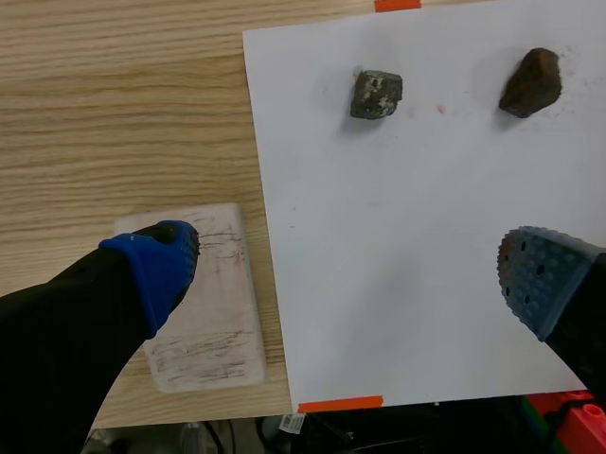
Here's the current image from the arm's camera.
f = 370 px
The Euclidean distance from the paper at <407, 237> to the surface at <274, 137> measures nine centimetres.
The range from the camera to the paper at <407, 237> is nineteen centimetres.
The range from the camera to the surface at <96, 200> is nineteen centimetres.
From the lens, the surface at <274, 137> is about eighteen centimetres away.
